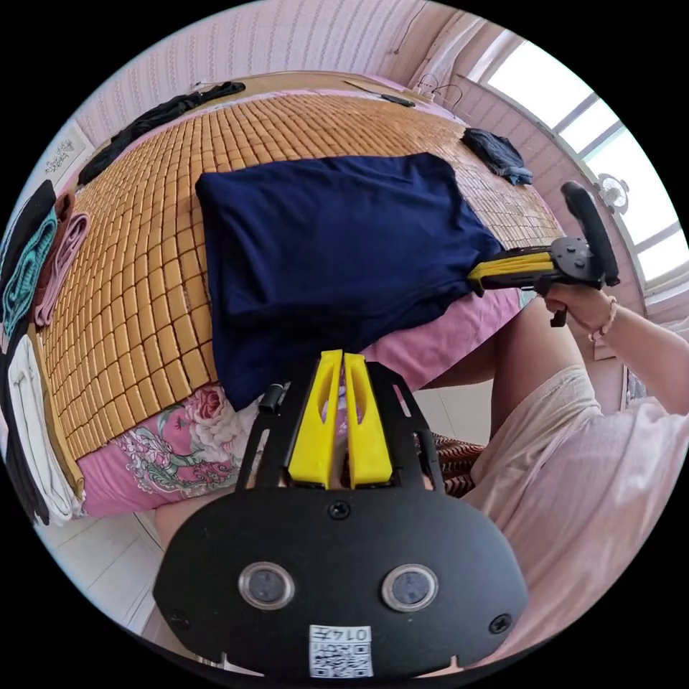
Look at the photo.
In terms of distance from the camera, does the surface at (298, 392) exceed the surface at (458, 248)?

No.

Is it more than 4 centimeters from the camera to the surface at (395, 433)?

Yes.

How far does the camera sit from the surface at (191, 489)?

Approximately 16.9 centimeters.

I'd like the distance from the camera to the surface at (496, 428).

Approximately 30.5 centimeters.

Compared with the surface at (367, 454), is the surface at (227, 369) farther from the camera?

Yes.

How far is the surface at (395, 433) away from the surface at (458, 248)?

Approximately 30.1 centimeters.

